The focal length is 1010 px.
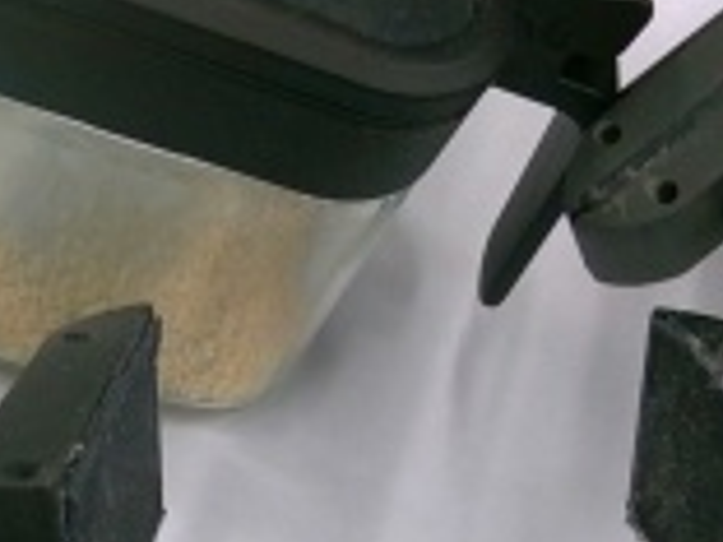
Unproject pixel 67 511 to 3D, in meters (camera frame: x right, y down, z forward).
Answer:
(-0.021, 0.017, 0.070)

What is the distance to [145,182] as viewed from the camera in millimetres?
123

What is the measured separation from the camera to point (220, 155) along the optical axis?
0.380 feet

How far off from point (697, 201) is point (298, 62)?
2.33 inches

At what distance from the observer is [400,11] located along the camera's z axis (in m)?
0.11

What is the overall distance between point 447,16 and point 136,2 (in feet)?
0.11

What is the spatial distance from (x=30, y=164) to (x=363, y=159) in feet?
0.14

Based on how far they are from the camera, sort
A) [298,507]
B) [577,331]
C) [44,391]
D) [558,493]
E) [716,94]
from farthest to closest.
[577,331] → [558,493] → [298,507] → [716,94] → [44,391]

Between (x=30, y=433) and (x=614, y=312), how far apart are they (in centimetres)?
16.9

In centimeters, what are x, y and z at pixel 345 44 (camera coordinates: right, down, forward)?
(-0.2, -2.4, 10.8)

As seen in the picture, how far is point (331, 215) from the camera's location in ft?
0.42

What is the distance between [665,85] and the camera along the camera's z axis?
0.14 m

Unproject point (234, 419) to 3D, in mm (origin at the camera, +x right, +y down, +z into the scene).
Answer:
(-23, 27, 177)

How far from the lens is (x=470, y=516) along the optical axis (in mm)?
184

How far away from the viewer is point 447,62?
11.2 centimetres

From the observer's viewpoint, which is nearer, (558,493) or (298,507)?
(298,507)

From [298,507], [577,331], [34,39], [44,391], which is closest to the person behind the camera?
[44,391]

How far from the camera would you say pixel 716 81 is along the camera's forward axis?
139 mm

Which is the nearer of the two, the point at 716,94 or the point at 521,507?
the point at 716,94

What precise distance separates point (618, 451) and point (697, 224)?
7.9 centimetres

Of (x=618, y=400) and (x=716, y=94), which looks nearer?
(x=716, y=94)

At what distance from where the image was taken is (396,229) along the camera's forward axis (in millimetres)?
215
